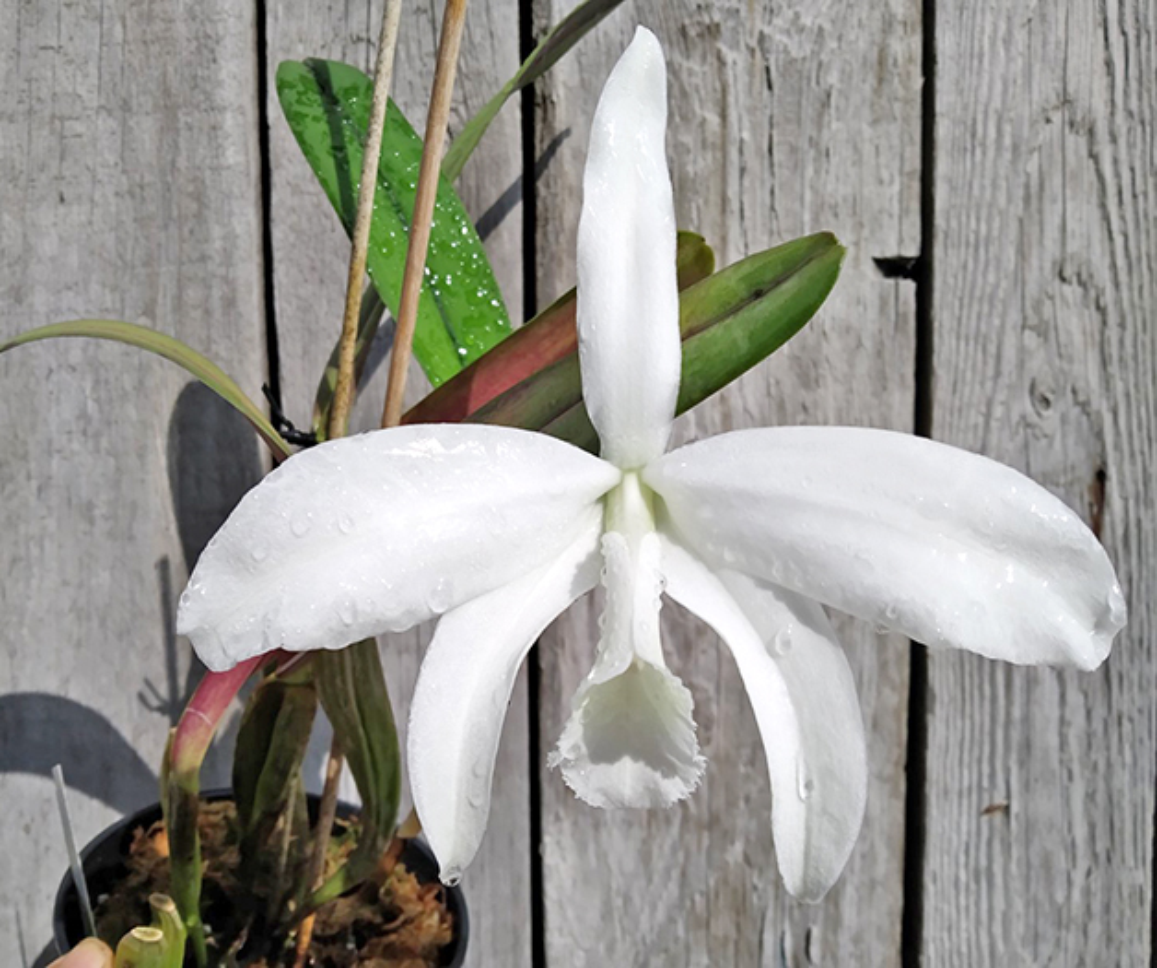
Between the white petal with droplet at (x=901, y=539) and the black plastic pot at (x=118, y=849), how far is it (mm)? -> 212 millimeters
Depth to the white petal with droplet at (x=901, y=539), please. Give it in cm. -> 26.1 centimeters
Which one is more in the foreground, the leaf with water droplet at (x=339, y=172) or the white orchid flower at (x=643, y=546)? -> The white orchid flower
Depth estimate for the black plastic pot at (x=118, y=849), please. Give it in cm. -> 35.8 centimeters
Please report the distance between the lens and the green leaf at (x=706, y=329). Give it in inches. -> 11.5 inches
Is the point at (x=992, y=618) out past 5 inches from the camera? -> Yes
